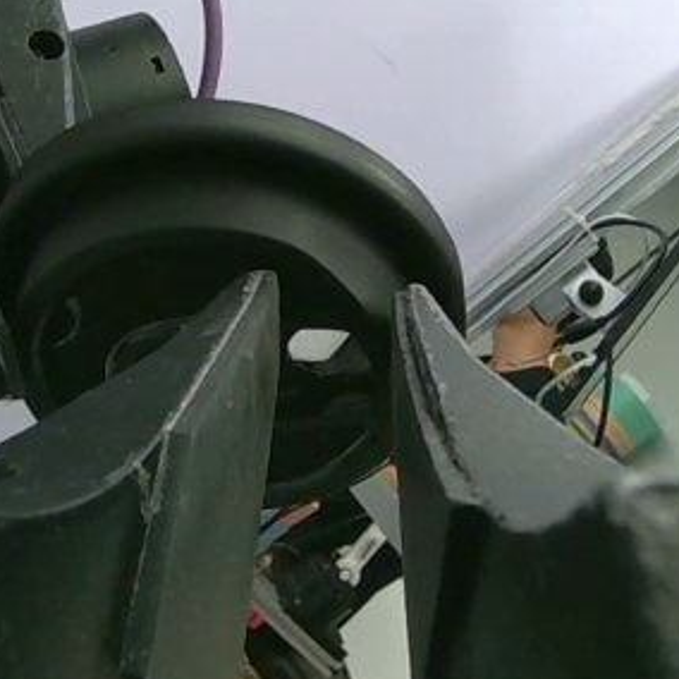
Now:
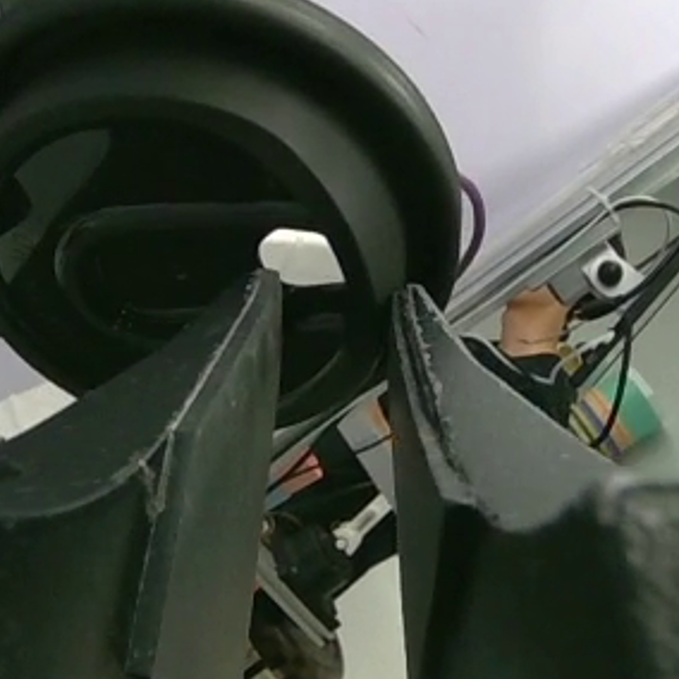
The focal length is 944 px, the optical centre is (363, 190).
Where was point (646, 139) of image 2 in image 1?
[620, 157]
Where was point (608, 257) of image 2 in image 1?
[588, 276]
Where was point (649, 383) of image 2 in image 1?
[645, 388]
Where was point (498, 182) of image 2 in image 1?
[477, 207]
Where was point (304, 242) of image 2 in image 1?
moved
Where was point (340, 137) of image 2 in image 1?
moved
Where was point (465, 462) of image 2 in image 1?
on the gripper
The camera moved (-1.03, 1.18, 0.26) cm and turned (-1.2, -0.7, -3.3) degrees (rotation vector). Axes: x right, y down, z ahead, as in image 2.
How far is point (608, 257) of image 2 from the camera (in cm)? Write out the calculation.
Match in image 1: (588, 276)
Lens distortion: small
Without the rotation = (588, 276) rotated by (1.2, 0.7, 3.3) degrees = (595, 269)
Parallax in x = 595 - 608 = -13 px
Pixels from centre = 595 - 363 = 232 px
Depth = (focal length · move right - pixels from centre · move ahead) / parallax = (944 · (-1.03) - 232 · 0.26) / (-13) = (-972.32 - 60.32) / (-13) = -1032.64 / (-13) = 79.4 cm
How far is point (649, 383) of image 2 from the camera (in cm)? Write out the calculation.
Match in image 1: (645, 388)
Lens distortion: small
Without the rotation = (645, 388) rotated by (1.2, 0.7, 3.3) degrees = (645, 384)
Parallax in x = 645 - 649 = -4 px, too small to triangulate
Estimated depth ≈ 322.4 cm
